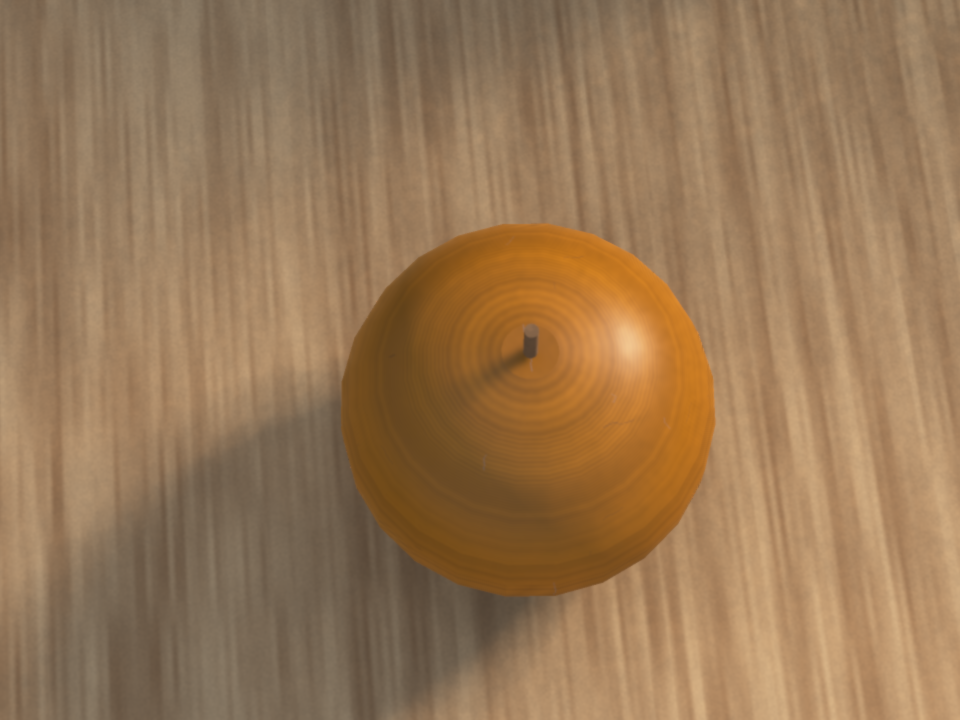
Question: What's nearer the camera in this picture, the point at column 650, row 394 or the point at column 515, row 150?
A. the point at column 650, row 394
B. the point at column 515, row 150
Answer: A

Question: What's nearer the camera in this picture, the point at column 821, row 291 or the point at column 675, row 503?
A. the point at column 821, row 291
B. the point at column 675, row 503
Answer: B

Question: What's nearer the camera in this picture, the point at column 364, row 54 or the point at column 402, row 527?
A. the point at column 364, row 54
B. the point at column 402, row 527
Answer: B

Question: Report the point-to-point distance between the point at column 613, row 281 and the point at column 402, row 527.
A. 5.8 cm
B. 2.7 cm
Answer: A

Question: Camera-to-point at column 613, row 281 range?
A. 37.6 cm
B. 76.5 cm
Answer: A

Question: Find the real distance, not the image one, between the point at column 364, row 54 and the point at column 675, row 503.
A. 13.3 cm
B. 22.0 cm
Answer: A

